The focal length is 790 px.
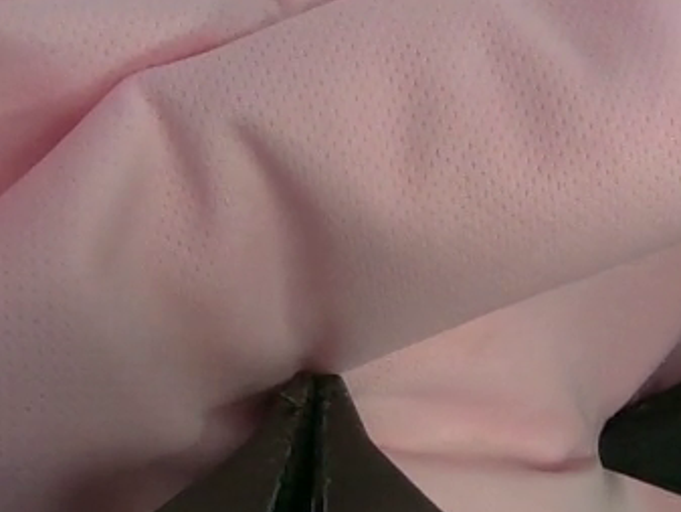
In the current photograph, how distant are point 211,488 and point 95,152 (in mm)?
49

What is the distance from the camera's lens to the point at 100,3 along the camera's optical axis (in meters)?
0.11

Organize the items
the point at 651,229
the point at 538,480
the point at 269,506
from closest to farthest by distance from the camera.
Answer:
the point at 269,506 → the point at 651,229 → the point at 538,480

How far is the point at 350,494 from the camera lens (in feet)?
0.30

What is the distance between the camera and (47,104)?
0.368ft

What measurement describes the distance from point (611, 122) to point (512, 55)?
19mm

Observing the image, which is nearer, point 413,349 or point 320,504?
point 320,504

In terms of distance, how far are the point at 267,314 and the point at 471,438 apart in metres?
0.07

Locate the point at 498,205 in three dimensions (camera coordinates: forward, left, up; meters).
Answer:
(0.128, -0.025, 0.008)

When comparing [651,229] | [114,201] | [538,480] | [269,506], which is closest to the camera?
[269,506]

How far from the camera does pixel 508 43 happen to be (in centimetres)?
12.6

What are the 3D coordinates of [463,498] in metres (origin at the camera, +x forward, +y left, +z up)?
(0.177, -0.028, -0.056)

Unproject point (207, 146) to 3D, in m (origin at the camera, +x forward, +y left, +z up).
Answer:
(0.115, 0.019, 0.016)

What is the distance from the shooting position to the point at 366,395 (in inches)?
5.96

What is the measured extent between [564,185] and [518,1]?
31 millimetres

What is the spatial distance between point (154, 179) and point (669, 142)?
0.266 feet

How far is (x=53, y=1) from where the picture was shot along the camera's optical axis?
110mm

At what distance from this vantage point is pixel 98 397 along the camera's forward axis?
0.392 ft

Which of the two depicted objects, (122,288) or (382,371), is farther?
(382,371)

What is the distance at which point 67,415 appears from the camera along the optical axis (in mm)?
118

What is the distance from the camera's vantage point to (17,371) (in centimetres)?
11.1

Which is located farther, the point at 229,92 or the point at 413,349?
the point at 413,349

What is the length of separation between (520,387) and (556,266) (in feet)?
0.15
